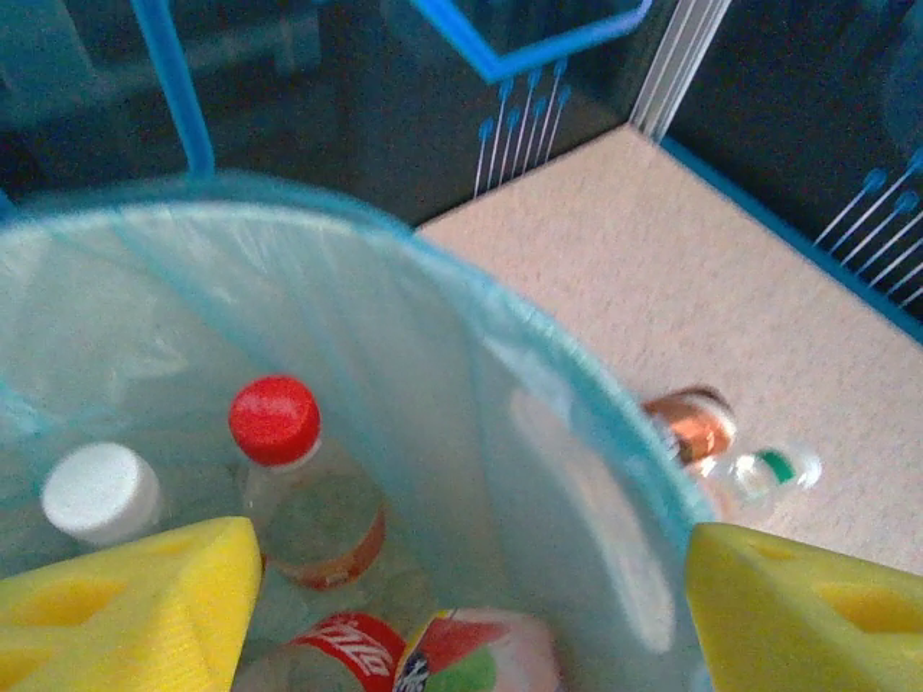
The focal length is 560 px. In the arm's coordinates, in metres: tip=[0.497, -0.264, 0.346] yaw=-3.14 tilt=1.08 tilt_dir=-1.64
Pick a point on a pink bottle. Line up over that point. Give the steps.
Pink bottle: at (505, 656)
Spot straight below the gripper: (420, 642)
Gap right in the picture ≈ 0.027 m
Gap up in the picture ≈ -0.005 m
Picture right, in the arm's axes = (cos(yaw), sin(yaw)) = (cos(-3.14), sin(-3.14)) = (-1.000, -0.002)
Picture up, in the arm's axes = (-sin(yaw), cos(yaw)) = (0.002, -1.000)
Move = gap right × picture right + gap up × picture up = 0.027 × (-1.000, -0.002) + (-0.005) × (0.002, -1.000) = (-0.027, 0.005) m
New position = tip + move = (0.497, -0.264) + (-0.027, 0.005) = (0.470, -0.259) m
Distance to move = √((-0.027)² + 0.005²) = 0.027 m
Already lined up (within 0.02 m)? 0.027 ≥ 0.02, so no
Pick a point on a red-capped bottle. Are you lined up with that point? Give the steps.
Red-capped bottle: at (297, 483)
Spot straight below the gripper: (420, 642)
Gap right in the picture ≈ -0.051 m
Gap up in the picture ≈ 0.053 m
Picture right, in the arm's axes = (cos(yaw), sin(yaw)) = (cos(-3.14), sin(-3.14)) = (-1.000, -0.002)
Picture up, in the arm's axes = (-sin(yaw), cos(yaw)) = (0.002, -1.000)
Move = gap right × picture right + gap up × picture up = -0.051 × (-1.000, -0.002) + 0.053 × (0.002, -1.000) = (0.051, -0.053) m
New position = tip + move = (0.497, -0.264) + (0.051, -0.053) = (0.548, -0.317) m
Distance to move = √(0.051² + (-0.053)²) = 0.074 m
Lined up (within 0.02 m)? 0.074 ≥ 0.02, so no
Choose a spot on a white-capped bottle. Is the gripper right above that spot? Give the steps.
White-capped bottle: at (98, 492)
Spot straight below the gripper: (420, 642)
Gap right in the picture ≈ -0.113 m
Gap up in the picture ≈ 0.038 m
Picture right, in the arm's axes = (cos(yaw), sin(yaw)) = (cos(-3.14), sin(-3.14)) = (-1.000, -0.002)
Picture up, in the arm's axes = (-sin(yaw), cos(yaw)) = (0.002, -1.000)
Move = gap right × picture right + gap up × picture up = -0.113 × (-1.000, -0.002) + 0.038 × (0.002, -1.000) = (0.113, -0.038) m
New position = tip + move = (0.497, -0.264) + (0.113, -0.038) = (0.610, -0.302) m
Distance to move = √(0.113² + (-0.038)²) = 0.119 m
Lined up (within 0.02 m)? 0.119 ≥ 0.02, so no
